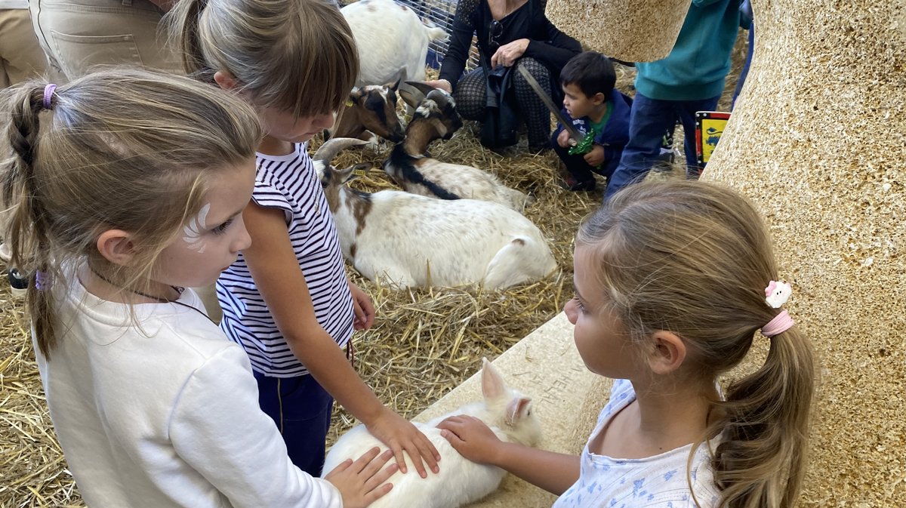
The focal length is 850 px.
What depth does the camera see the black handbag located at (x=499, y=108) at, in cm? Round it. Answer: Close to 355 cm.
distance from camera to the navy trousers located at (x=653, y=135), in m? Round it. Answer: Somewhere near 2.97 m.
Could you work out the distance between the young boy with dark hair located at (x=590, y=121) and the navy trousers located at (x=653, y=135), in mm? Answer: About 366 mm.
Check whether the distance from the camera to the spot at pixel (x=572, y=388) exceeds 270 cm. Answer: nope
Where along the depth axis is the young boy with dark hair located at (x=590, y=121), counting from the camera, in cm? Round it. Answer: Roughly 328 cm.
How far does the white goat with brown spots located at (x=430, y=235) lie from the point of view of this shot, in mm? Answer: Approximately 2829 mm.
